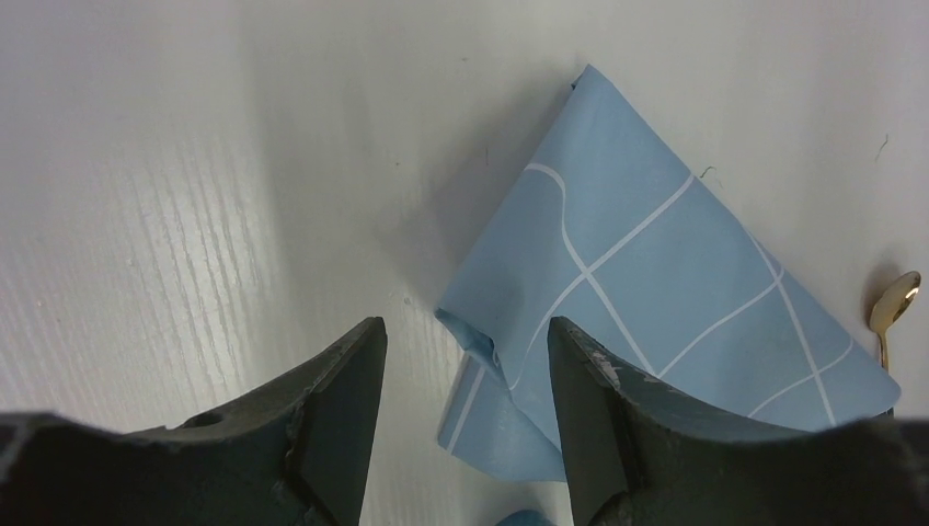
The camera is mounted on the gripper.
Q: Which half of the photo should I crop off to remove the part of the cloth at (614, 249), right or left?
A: right
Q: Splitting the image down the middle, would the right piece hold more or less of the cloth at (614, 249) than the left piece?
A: more
